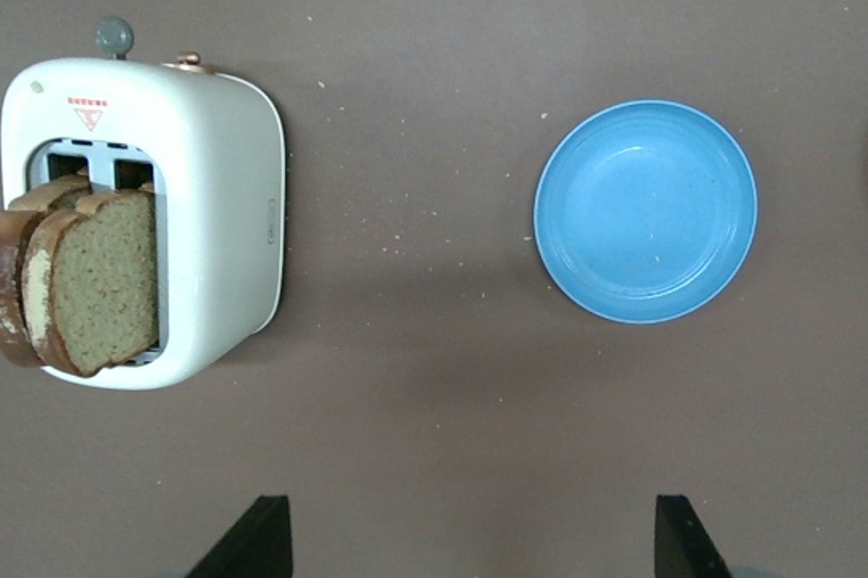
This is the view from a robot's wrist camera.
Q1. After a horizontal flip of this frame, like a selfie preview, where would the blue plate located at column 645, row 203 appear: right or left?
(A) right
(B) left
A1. B

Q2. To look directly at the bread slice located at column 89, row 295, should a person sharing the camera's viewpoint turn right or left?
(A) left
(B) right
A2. A

